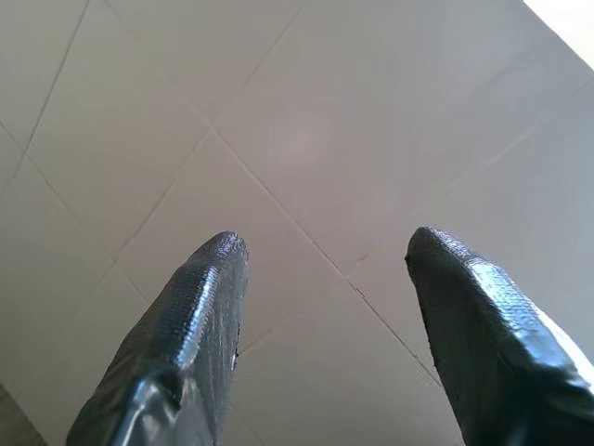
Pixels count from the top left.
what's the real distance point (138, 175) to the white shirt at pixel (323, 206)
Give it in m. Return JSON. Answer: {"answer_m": null}
